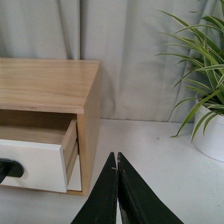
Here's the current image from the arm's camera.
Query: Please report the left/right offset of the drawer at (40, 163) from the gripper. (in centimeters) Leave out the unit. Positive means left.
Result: 7.7
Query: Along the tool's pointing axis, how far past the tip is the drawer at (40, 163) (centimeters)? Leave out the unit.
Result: 9.1
